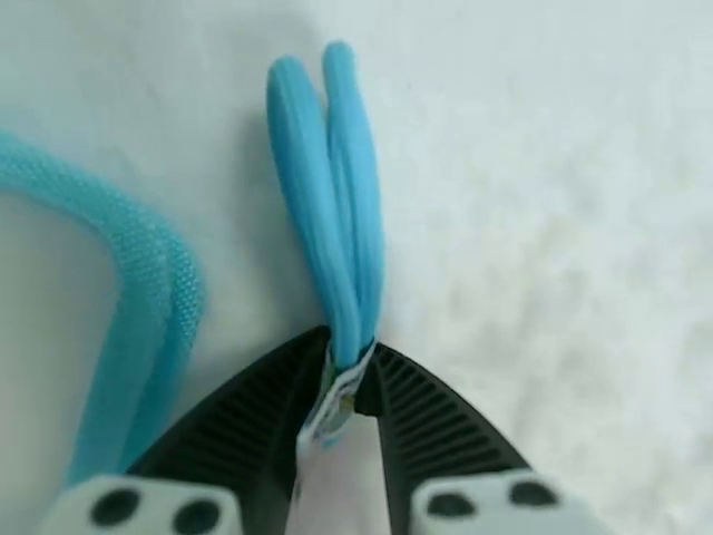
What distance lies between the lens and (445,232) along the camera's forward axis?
140 millimetres

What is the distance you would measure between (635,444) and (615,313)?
40 mm

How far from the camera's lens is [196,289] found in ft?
0.477

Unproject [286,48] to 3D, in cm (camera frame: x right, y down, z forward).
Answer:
(-1.7, -5.4, 12.8)

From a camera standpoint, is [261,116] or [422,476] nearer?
[422,476]

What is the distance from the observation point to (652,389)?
14.0 centimetres

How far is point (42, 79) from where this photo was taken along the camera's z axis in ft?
0.439

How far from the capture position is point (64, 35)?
129 millimetres

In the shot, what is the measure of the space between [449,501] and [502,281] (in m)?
0.074

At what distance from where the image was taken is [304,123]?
111 mm

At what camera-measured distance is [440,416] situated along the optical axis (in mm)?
100

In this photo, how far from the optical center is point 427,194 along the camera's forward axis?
0.137m

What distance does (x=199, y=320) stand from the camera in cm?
15.0

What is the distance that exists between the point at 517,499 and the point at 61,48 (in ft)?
0.478

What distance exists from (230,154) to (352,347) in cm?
6.0

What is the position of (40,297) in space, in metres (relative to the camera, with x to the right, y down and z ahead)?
(-0.093, 0.011, 0.151)

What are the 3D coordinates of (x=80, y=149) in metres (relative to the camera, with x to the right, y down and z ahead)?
(-0.074, -0.030, 0.138)

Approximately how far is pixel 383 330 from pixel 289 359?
37mm

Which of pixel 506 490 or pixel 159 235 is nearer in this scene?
pixel 506 490

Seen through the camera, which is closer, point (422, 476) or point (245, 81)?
point (422, 476)

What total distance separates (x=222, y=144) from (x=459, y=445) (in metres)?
0.093
